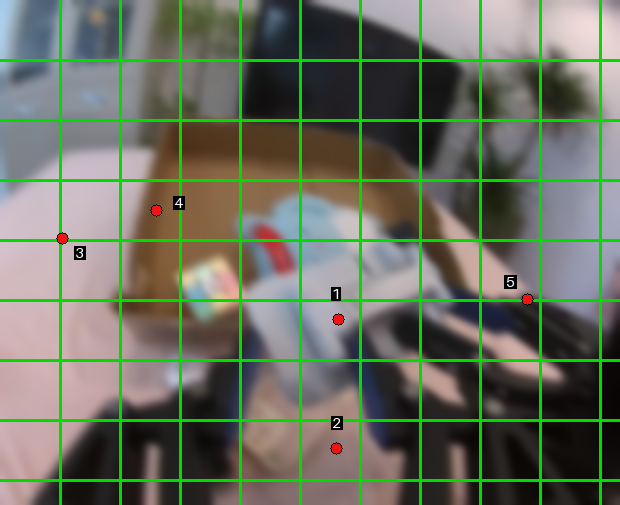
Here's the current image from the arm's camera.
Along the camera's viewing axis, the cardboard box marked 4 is 33.3 centimeters out.
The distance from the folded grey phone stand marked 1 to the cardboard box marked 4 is 31.7 centimeters.
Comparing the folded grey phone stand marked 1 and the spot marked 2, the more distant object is the spot marked 2.
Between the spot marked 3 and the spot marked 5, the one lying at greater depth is the spot marked 3.
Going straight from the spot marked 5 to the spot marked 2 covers 20.6 centimeters.
